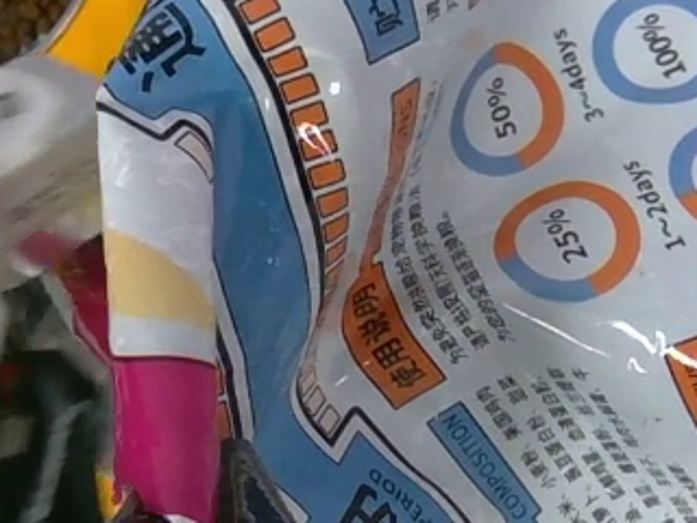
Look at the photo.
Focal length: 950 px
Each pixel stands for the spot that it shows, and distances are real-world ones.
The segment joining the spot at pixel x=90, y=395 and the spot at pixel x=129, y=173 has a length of 83 mm.
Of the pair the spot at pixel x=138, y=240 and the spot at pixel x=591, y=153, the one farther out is the spot at pixel x=591, y=153.
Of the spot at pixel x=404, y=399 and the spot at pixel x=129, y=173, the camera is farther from the spot at pixel x=404, y=399.
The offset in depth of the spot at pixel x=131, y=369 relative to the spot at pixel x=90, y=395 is -79 mm.
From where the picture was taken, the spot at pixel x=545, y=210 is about 218 mm away.
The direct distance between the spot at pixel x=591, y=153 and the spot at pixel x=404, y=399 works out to 72 mm.
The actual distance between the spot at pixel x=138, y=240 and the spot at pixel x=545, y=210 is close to 120 mm.
